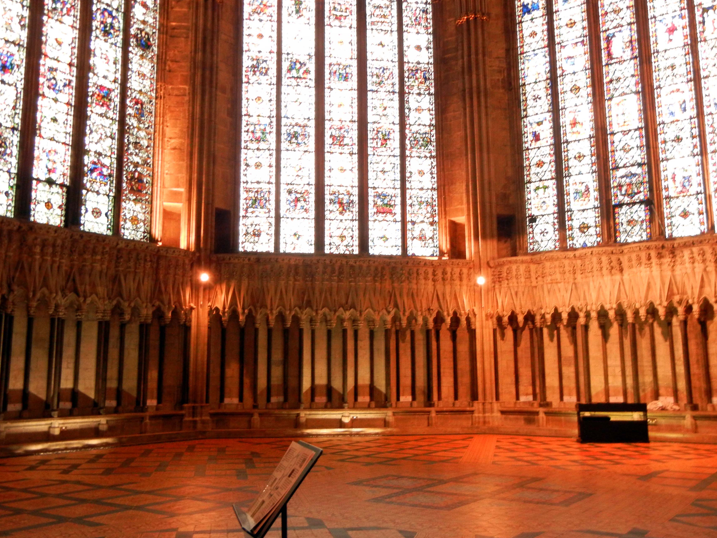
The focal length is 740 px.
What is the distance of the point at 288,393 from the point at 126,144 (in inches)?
305

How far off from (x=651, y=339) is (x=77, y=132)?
586 inches

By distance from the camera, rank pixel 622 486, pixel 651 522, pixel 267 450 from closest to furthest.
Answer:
pixel 651 522
pixel 622 486
pixel 267 450

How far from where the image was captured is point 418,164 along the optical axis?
864 inches

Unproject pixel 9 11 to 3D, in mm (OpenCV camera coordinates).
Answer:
(-7845, -5773, 16305)

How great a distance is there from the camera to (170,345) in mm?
18517

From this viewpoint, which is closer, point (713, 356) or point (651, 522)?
point (651, 522)

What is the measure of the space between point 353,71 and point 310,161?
10.4 ft

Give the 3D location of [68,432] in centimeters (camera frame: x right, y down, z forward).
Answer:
(-626, 353, 1590)

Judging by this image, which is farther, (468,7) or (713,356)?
(468,7)

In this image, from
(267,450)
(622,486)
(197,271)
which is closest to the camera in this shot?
(622,486)

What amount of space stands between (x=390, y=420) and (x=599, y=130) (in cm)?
977

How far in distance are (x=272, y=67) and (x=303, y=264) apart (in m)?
6.01

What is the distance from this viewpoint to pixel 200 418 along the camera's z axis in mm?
18337

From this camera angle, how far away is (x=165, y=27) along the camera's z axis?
20050 millimetres

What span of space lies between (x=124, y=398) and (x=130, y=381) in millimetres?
435

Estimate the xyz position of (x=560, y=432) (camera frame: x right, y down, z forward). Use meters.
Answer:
(5.04, 4.09, 18.71)

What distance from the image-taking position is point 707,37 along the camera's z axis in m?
19.3

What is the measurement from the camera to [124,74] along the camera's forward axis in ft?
61.6

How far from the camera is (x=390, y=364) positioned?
20270 millimetres

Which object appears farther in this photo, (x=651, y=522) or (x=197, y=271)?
(x=197, y=271)

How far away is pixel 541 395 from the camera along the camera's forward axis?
64.6ft

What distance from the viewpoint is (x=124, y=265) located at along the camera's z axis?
1732cm
